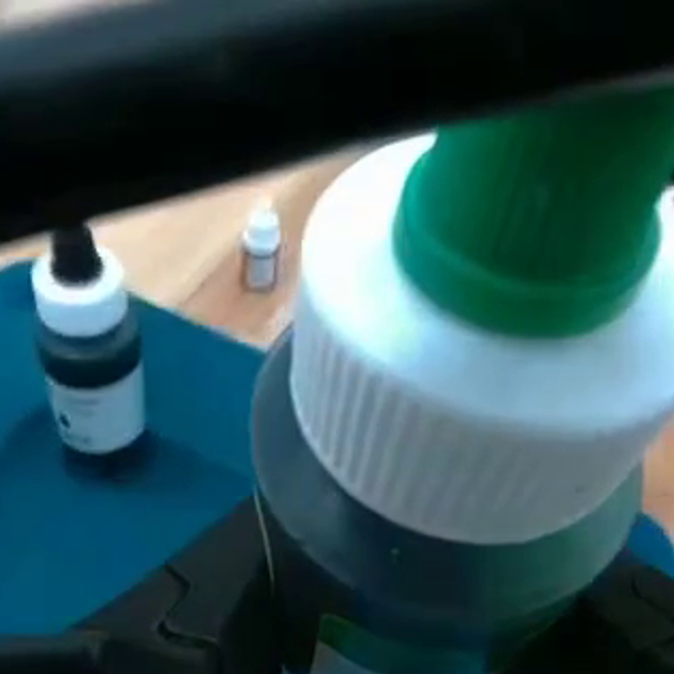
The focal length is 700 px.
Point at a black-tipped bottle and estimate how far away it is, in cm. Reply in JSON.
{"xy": [88, 328], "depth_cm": 21.7}
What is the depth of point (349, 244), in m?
0.047
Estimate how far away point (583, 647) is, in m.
0.066
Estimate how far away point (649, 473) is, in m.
0.325
